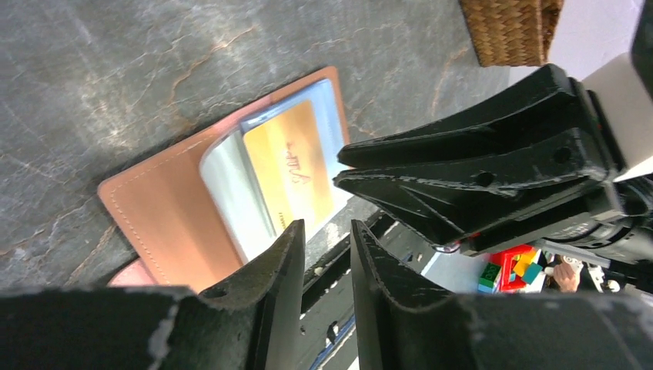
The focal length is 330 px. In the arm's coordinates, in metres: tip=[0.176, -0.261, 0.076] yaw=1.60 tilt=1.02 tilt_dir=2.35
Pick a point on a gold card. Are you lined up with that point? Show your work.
Gold card: at (282, 142)
Going straight down, the gripper lands at: (241, 200)
Gap right in the picture ≈ 0.025 m
Gap up in the picture ≈ 0.030 m
Picture right, in the arm's axes = (cos(yaw), sin(yaw)) = (cos(1.60), sin(1.60)) = (-0.029, 1.000)
Picture up, in the arm's axes = (-sin(yaw), cos(yaw)) = (-1.000, -0.029)
Move = gap right × picture right + gap up × picture up = 0.025 × (-0.029, 1.000) + 0.030 × (-1.000, -0.029) = (-0.031, 0.024) m
Target = tip + move = (0.176, -0.261) + (-0.031, 0.024) = (0.145, -0.237) m
Length of the move = √((-0.031)² + 0.024²) = 0.039 m
Lined up (within 0.02 m)? 0.039 ≥ 0.02, so no
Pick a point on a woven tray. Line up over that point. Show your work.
Woven tray: at (510, 25)
Going straight down, the gripper lands at: (241, 200)
Gap right in the picture ≈ 0.338 m
Gap up in the picture ≈ 0.136 m
Picture right, in the arm's axes = (cos(yaw), sin(yaw)) = (cos(1.60), sin(1.60)) = (-0.029, 1.000)
Picture up, in the arm's axes = (-sin(yaw), cos(yaw)) = (-1.000, -0.029)
Move = gap right × picture right + gap up × picture up = 0.338 × (-0.029, 1.000) + 0.136 × (-1.000, -0.029) = (-0.146, 0.334) m
Target = tip + move = (0.176, -0.261) + (-0.146, 0.334) = (0.030, 0.073) m
Length of the move = √((-0.146)² + 0.334²) = 0.365 m
Lined up before moving (within 0.02 m)? 0.365 ≥ 0.02, so no
